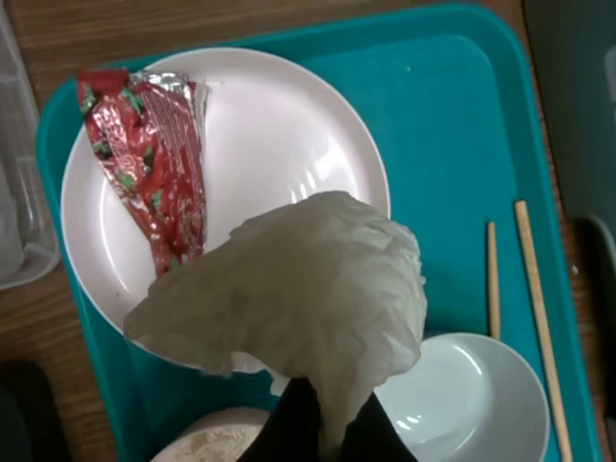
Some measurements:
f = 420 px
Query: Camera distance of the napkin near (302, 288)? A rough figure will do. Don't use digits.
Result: Ten centimetres.
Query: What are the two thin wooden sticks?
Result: Chopsticks
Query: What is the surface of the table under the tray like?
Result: It is brown with a wood-grain pattern.
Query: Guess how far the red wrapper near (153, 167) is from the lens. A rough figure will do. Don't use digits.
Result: Twenty-three centimetres.
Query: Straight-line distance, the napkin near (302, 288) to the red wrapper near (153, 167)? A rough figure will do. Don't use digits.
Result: Sixteen centimetres.
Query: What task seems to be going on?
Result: The gripper seems to be clearing up a used meal tray, holding a crumpled white tissue.
